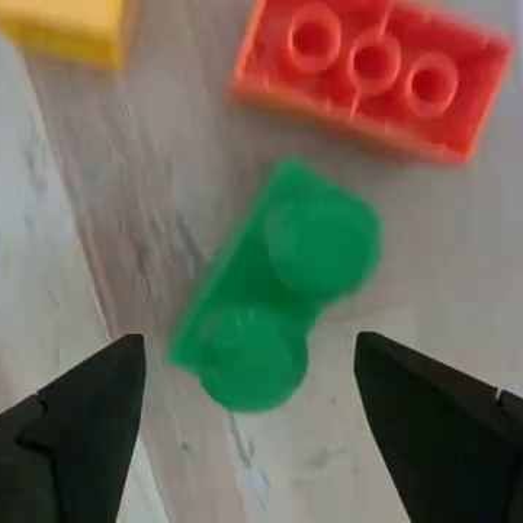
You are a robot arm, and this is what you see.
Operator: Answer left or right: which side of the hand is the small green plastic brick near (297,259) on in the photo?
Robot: right
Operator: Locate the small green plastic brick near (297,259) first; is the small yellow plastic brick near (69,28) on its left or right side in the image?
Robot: left
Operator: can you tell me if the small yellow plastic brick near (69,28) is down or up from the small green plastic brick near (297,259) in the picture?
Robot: up
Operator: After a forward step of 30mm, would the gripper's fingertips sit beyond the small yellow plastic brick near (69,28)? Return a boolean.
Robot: true
